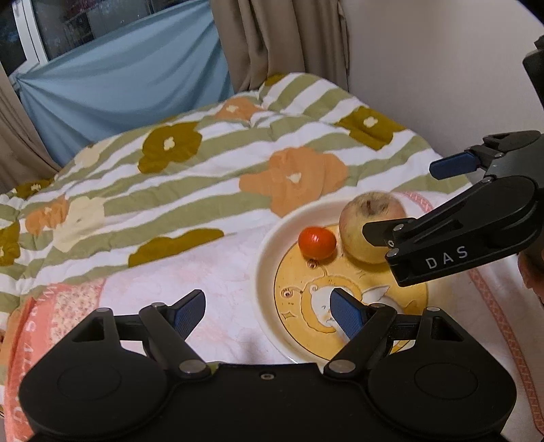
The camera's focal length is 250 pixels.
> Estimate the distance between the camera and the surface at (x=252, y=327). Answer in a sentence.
The surface at (x=252, y=327) sits about 0.235 metres away.
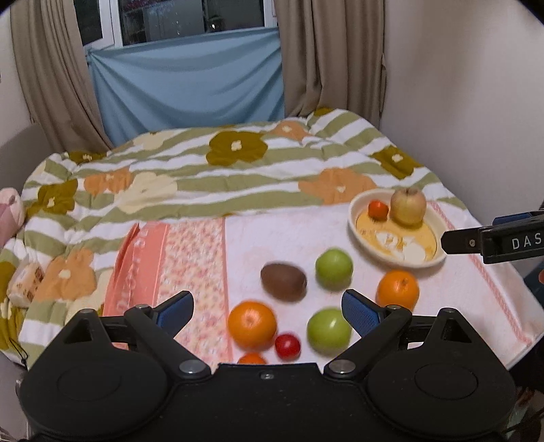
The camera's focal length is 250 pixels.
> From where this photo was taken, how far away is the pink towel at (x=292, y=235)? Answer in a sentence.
It's 0.432 metres away.
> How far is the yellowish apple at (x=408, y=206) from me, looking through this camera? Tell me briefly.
Approximately 0.393 metres.
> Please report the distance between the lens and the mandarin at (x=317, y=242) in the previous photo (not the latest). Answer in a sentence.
Its depth is about 0.247 metres.
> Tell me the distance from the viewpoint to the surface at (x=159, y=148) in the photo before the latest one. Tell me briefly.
Depth: 0.791 metres.
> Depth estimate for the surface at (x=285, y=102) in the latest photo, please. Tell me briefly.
Depth: 1.313 metres.
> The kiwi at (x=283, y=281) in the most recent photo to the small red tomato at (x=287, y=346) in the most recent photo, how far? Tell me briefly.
0.087 metres
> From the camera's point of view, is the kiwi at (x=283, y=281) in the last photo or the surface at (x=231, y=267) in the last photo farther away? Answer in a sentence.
The surface at (x=231, y=267) in the last photo is further.
